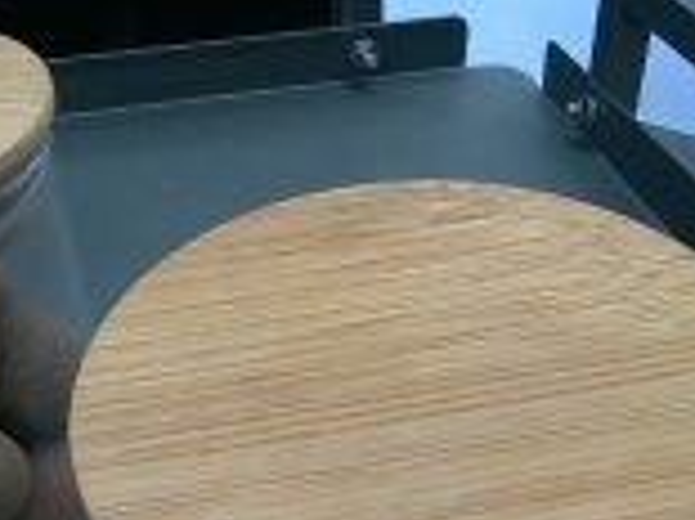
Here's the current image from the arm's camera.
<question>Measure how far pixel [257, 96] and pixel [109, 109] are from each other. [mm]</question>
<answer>around 44 millimeters</answer>
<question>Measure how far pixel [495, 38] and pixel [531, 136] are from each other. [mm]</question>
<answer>around 1446 millimeters</answer>
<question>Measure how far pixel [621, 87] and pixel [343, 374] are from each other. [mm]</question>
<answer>around 202 millimeters</answer>
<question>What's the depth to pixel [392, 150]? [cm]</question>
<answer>around 27 centimeters</answer>
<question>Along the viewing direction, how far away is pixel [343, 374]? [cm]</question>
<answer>around 8 centimeters</answer>
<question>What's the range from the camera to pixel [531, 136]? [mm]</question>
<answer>around 276 millimeters</answer>
